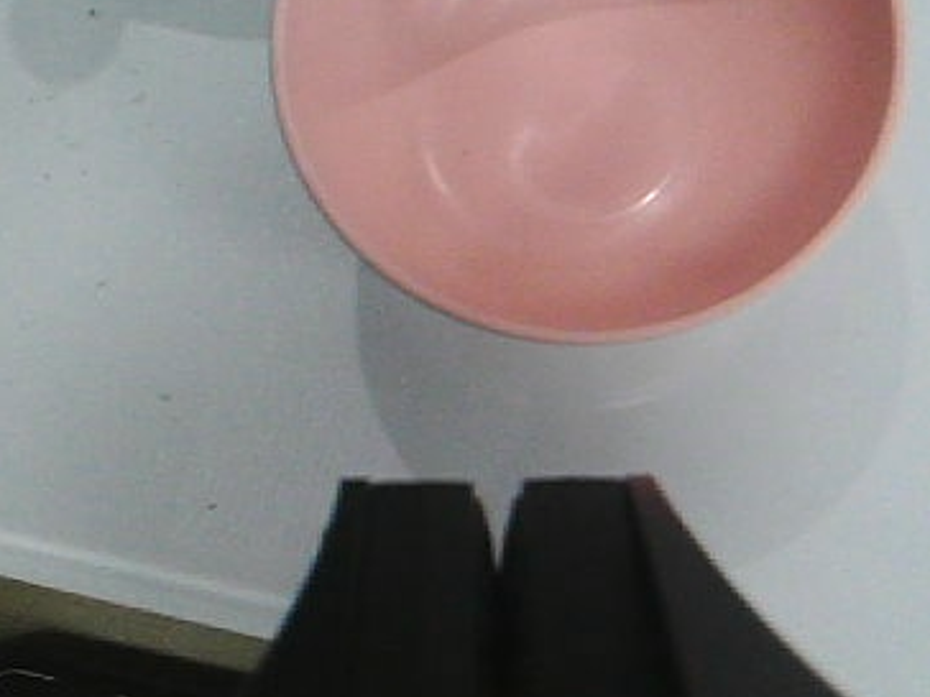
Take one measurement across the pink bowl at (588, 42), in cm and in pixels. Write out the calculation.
Actual size ≈ 13.4 cm
Edges: (274, 49), (900, 49)
Size in the image = 900 − 274 = 626 px
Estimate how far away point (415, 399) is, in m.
0.310
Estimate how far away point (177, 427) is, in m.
0.311
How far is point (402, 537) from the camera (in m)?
0.098
